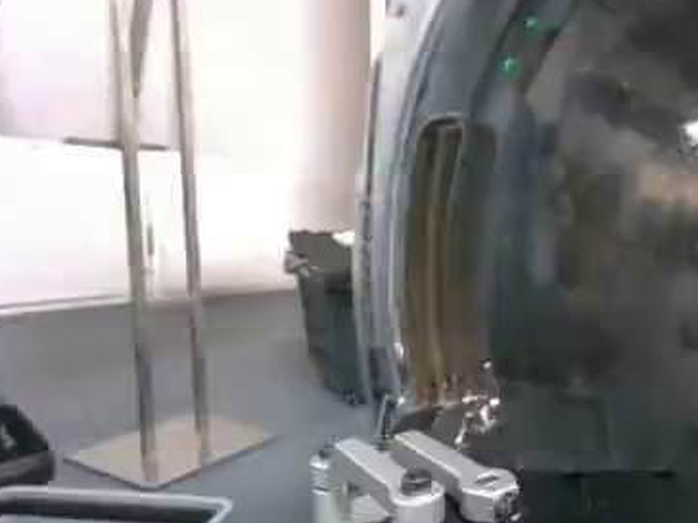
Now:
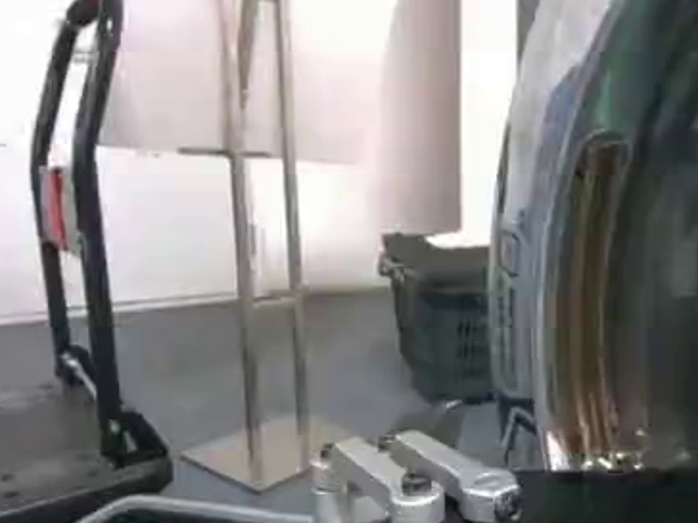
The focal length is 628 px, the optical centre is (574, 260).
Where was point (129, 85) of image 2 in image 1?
[6, 71]
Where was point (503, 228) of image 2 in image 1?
[362, 204]
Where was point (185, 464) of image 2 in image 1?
[68, 465]
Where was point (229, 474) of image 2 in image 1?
[117, 473]
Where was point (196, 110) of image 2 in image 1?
[83, 99]
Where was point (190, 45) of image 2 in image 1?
[77, 32]
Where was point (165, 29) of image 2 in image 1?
[48, 15]
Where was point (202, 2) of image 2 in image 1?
out of view
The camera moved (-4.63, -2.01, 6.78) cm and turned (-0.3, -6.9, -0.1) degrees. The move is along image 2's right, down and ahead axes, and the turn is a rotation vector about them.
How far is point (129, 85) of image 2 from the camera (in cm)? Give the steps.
Match in image 1: (6, 71)
Lens distortion: too large to triangulate
Estimated depth ~ 113.9 cm
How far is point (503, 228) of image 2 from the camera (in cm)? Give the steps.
Match in image 1: (362, 204)
Lens distortion: small
Without the rotation = (362, 204) rotated by (0.3, 6.9, 0.1) degrees = (443, 202)
Disparity in x = 443 - 503 = -60 px
Pixels from centre = 443 - 574 = -131 px
Depth = (focal length * move right - pixels from centre * move ahead) / disparity = (628 * (-4.63) - (-131) * 6.78) / (-60) = (-2907.64 - (-888.18)) / (-60) = -2019.46 / (-60) = 33.7 cm
